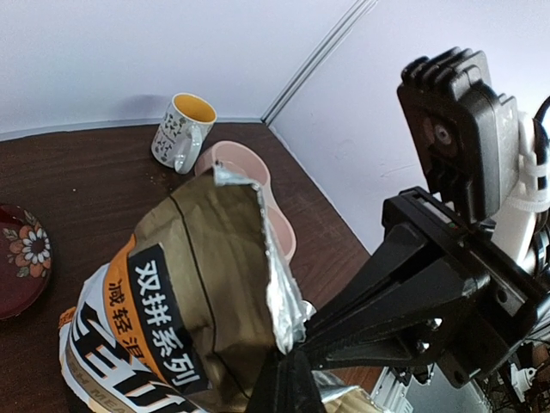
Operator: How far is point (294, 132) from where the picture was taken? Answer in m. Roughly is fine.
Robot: 0.89 m.
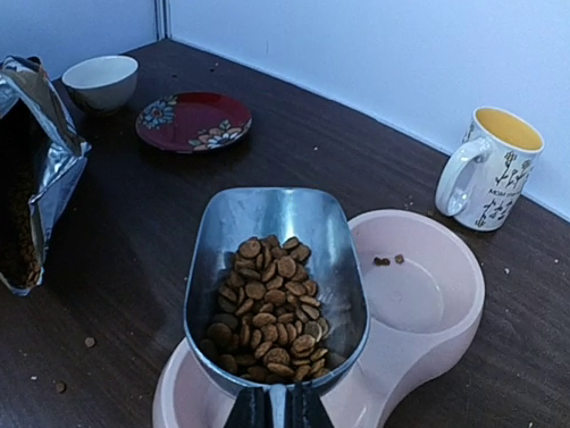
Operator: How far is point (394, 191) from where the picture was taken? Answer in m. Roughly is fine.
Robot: 0.45 m.
